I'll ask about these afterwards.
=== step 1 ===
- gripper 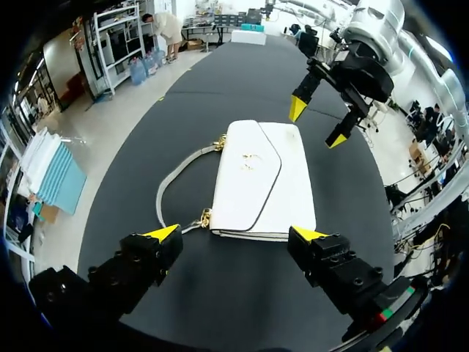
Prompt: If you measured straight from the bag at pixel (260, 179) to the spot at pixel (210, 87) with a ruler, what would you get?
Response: 41.0 cm.

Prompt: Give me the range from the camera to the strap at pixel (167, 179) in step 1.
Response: 26.3 cm.

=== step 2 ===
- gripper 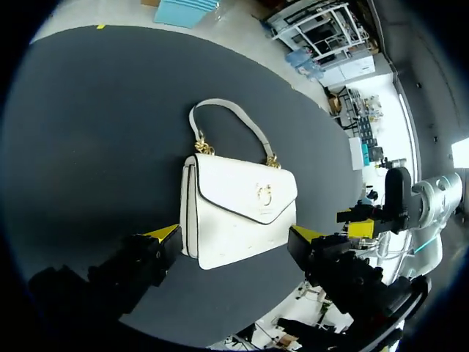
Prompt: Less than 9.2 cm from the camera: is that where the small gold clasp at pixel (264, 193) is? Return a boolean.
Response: False

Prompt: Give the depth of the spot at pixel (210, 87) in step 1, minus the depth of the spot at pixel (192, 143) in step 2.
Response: 24.8 cm.

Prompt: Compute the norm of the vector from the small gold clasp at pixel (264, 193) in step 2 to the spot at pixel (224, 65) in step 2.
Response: 27.3 cm.

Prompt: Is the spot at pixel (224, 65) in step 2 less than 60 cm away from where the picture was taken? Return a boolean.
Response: True

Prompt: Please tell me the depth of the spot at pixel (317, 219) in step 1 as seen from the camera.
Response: 24.3 cm.

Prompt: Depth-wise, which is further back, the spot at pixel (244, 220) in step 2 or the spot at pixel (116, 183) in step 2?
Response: The spot at pixel (244, 220) in step 2.

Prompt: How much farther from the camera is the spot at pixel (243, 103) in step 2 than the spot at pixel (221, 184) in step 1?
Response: 7.8 cm.

